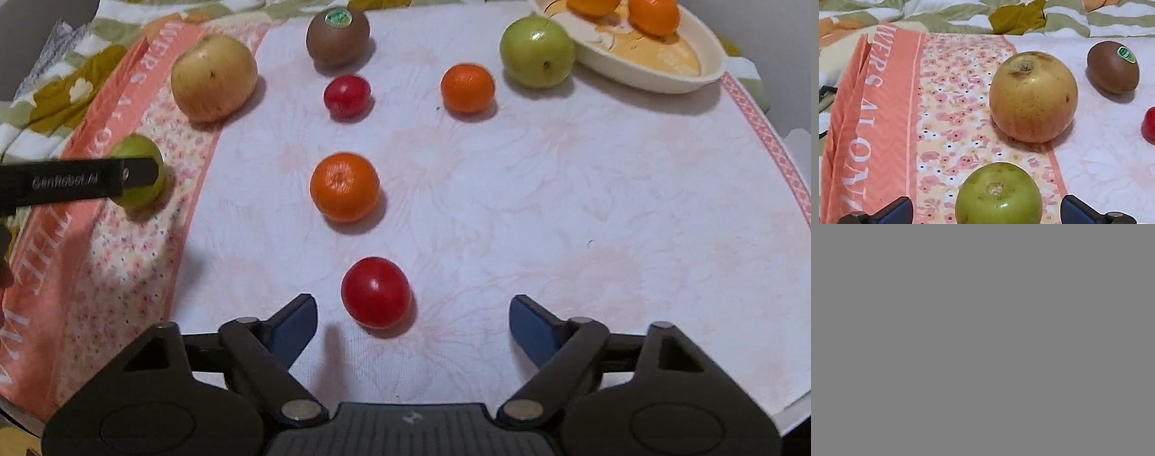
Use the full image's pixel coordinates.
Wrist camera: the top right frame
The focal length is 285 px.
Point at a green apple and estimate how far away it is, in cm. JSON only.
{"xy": [999, 207], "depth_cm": 14.7}
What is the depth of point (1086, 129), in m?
0.238
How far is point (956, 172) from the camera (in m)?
0.213
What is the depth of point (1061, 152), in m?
0.223
